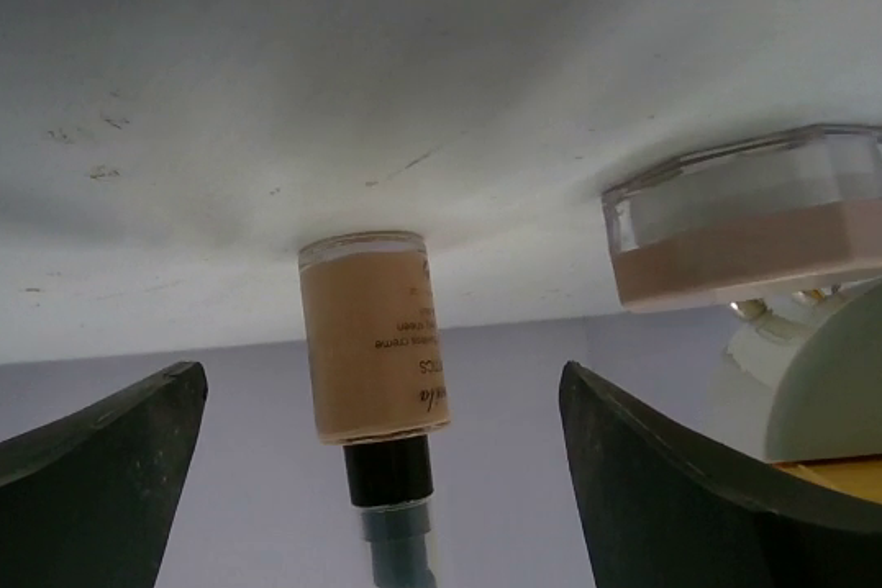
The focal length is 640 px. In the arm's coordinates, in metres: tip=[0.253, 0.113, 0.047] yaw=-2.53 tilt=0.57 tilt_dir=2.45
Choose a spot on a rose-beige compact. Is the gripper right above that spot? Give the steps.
Rose-beige compact: at (761, 218)
Going straight down, the gripper lands at: (354, 202)
Offset right in the image ~ 0.081 m
Offset up in the image ~ 0.026 m, ignoring height (the point only appears below the landing spot because of the viewpoint)
Image right, in the arm's axes = (cos(yaw), sin(yaw)) = (cos(-2.53), sin(-2.53)) = (-0.819, -0.574)
Image up, in the arm's axes = (-sin(yaw), cos(yaw)) = (0.574, -0.819)
Move = offset right * image right + offset up * image up = 0.081 * (-0.819, -0.574) + 0.026 * (0.574, -0.819) = (-0.051, -0.068) m
Target = tip + move = (0.253, 0.113) + (-0.051, -0.068) = (0.202, 0.045) m
Distance to move = sqrt((-0.051)**2 + (-0.068)**2) = 0.085 m
Lined up (within 0.02 m)? 0.085 >= 0.02, so no
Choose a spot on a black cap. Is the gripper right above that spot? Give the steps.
Black cap: at (390, 472)
Going straight down, the gripper lands at: (354, 202)
Offset right in the image ~ -0.002 m
Offset up in the image ~ -0.022 m
Image right, in the arm's axes = (cos(yaw), sin(yaw)) = (cos(-2.53), sin(-2.53)) = (-0.819, -0.574)
Image up, in the arm's axes = (-sin(yaw), cos(yaw)) = (0.574, -0.819)
Move = offset right * image right + offset up * image up = -0.002 * (-0.819, -0.574) + (-0.022) * (0.574, -0.819) = (-0.011, 0.019) m
Target = tip + move = (0.253, 0.113) + (-0.011, 0.019) = (0.242, 0.132) m
Distance to move = sqrt((-0.011)**2 + 0.019**2) = 0.022 m
Lined up (within 0.02 m)? 0.022 >= 0.02, so no
